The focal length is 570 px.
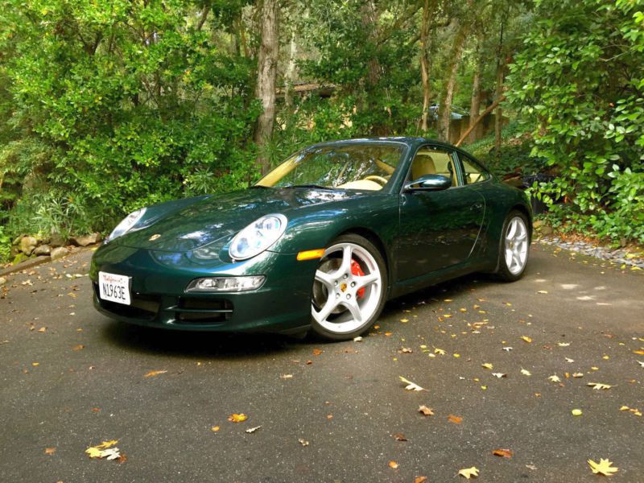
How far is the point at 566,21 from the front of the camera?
22.8ft

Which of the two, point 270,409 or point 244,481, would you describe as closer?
point 244,481

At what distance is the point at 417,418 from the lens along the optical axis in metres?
2.72

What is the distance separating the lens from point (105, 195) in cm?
829

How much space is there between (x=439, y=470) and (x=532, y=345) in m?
1.79

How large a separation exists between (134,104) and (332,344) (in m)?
6.73

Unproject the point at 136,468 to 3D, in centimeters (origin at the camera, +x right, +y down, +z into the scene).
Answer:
(-73, 90, 227)

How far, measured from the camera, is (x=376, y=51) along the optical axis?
416 inches

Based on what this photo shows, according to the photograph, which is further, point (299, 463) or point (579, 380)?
point (579, 380)

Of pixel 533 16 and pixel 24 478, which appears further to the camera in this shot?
pixel 533 16

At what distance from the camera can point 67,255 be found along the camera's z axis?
7.96 m

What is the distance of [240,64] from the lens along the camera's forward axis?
369 inches

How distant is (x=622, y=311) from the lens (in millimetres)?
4625

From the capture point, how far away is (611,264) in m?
6.55

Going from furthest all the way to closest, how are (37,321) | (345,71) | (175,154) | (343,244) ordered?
(345,71) > (175,154) > (37,321) > (343,244)

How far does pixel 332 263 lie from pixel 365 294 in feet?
1.16

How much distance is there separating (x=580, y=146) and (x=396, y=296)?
464 centimetres

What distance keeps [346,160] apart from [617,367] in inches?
93.5

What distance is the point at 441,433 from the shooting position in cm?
256

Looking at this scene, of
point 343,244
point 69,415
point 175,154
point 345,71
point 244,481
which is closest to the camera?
point 244,481

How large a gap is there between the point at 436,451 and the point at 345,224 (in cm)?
163

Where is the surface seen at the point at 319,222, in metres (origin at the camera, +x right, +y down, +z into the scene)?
(-0.01, -0.12, 3.56)

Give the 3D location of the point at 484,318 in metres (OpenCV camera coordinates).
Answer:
(1.24, 0.59, 4.40)
